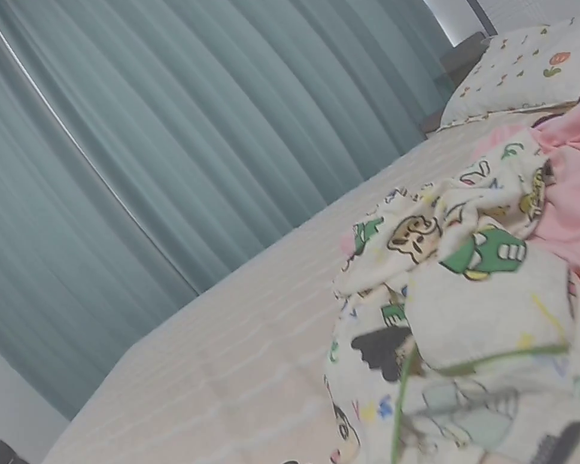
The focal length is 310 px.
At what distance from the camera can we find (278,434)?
8.68 inches

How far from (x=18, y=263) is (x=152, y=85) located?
1283 millimetres

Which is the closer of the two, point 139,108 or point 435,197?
point 435,197

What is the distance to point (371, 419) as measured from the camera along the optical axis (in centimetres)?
14.0

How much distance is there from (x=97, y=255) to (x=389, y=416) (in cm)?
172.0

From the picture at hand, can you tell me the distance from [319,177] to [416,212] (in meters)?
1.190

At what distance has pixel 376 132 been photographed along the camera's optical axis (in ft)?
4.548

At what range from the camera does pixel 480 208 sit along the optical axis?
0.187 m

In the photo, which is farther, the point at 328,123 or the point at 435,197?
the point at 328,123

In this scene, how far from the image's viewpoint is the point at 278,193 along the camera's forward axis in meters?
1.416

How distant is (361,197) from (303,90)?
745 millimetres

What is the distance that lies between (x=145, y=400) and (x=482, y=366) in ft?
1.935

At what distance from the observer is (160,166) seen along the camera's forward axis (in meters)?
1.386

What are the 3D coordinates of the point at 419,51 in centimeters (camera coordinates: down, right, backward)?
(-87.9, 59.8, -137.3)

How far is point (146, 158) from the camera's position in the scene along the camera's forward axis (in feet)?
4.518

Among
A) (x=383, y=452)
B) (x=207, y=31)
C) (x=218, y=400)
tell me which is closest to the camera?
(x=383, y=452)

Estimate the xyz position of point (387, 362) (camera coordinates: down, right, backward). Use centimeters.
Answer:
(7.1, 5.6, -15.8)

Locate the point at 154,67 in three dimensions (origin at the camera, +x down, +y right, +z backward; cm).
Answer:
(-76.0, -59.3, -130.4)

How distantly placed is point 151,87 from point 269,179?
2.244 feet

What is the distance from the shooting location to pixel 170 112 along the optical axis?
4.399ft

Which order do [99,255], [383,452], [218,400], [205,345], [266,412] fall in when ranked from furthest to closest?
1. [99,255]
2. [205,345]
3. [218,400]
4. [266,412]
5. [383,452]

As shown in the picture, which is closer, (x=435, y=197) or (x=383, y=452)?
(x=383, y=452)

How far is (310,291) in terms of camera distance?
46.6cm
